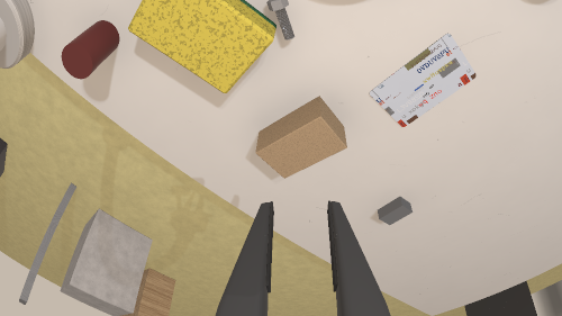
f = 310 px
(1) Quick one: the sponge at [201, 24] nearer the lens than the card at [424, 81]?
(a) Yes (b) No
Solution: a
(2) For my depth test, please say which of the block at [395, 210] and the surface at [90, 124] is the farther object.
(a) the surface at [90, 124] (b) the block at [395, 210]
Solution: a
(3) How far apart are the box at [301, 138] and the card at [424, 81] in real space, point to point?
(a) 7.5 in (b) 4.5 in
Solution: b
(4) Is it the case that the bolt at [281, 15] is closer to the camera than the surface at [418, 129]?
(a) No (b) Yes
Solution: b
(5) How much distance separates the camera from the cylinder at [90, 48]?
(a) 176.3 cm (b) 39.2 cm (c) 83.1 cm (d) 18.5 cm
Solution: d
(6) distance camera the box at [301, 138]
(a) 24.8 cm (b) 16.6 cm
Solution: a
